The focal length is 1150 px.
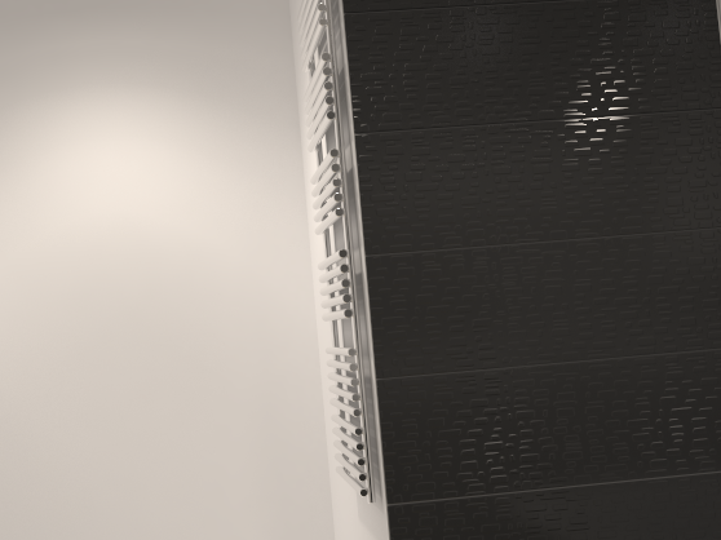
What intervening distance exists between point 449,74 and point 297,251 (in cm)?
126

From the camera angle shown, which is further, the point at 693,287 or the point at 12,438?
the point at 12,438

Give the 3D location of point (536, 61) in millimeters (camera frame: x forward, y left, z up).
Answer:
(2682, -409, 486)

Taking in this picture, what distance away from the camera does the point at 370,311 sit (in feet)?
8.51

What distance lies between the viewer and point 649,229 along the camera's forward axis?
2694 millimetres

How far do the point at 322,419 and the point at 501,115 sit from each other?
4.77ft

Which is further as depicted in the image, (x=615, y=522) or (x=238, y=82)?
(x=238, y=82)

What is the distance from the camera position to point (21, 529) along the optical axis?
142 inches

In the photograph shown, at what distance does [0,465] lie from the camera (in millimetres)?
3601

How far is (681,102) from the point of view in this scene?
272cm

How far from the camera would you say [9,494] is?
3.60 meters

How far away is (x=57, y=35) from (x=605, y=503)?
229 centimetres

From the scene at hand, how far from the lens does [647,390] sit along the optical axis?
2670 mm

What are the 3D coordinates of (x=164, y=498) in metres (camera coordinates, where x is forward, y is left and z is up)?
(3.67, 0.63, -0.73)

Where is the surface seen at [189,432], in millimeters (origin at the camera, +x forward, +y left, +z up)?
(3692, 555, -525)

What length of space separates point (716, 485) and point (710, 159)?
753mm

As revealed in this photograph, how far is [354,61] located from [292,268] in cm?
126

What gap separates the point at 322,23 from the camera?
8.77 feet

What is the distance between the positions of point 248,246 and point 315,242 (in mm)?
278

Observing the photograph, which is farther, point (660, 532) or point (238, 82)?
point (238, 82)

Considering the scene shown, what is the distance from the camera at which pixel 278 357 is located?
3.75 meters
